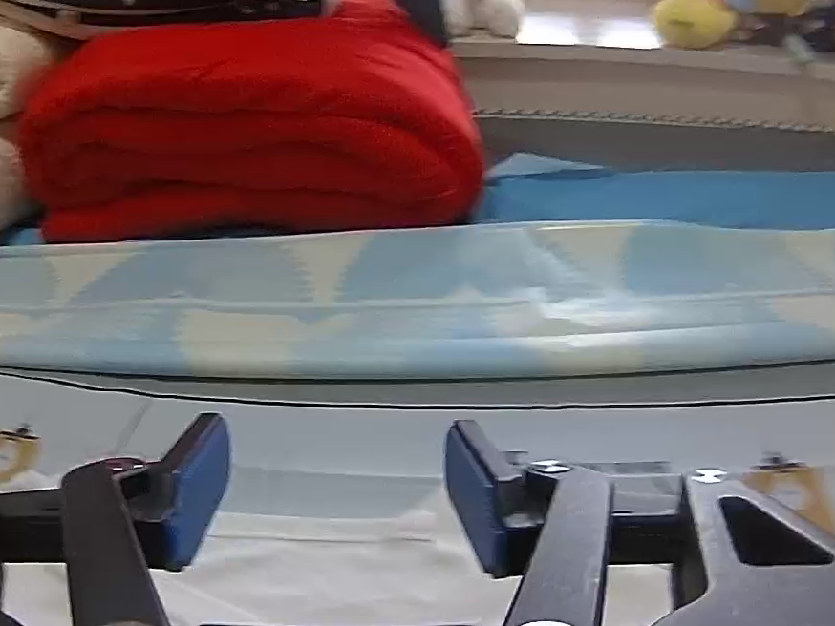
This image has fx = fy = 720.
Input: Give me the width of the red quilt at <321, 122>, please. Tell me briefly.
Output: About 244 millimeters.
